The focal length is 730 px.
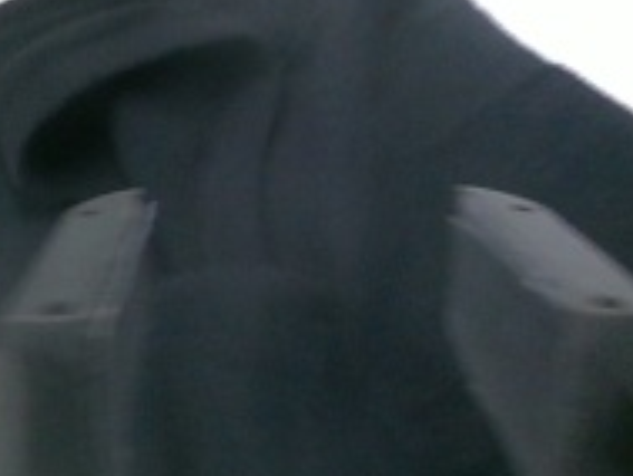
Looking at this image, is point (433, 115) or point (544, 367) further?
point (433, 115)

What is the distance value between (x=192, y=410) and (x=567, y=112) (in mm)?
120

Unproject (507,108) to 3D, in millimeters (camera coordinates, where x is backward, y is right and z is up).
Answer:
(-200, 50, 35)

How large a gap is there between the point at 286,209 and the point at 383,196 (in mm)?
27

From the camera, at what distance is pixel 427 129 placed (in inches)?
8.06

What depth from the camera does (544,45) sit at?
9.05 inches

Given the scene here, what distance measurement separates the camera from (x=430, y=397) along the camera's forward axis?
6.20 inches

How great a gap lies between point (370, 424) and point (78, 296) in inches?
3.86

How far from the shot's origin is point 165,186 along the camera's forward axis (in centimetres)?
21.3

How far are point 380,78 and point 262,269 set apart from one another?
71 millimetres

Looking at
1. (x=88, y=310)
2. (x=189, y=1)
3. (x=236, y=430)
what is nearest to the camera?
(x=88, y=310)

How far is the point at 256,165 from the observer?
0.21 meters

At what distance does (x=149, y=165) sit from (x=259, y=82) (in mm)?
45

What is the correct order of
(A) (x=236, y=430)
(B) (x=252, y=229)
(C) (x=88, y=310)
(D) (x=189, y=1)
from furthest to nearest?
(D) (x=189, y=1), (B) (x=252, y=229), (A) (x=236, y=430), (C) (x=88, y=310)

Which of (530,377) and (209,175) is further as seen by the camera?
(209,175)

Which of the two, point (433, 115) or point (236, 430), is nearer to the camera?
point (236, 430)

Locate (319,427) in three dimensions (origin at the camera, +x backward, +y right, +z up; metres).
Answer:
(-0.163, 0.000, -0.041)

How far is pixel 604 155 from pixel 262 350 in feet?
0.31

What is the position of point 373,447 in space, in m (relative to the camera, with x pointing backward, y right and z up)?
(-0.153, 0.011, -0.043)

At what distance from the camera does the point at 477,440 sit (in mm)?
144

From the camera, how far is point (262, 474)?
0.506 ft

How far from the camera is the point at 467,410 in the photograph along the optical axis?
0.15 meters

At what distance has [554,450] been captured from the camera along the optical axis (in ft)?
0.26
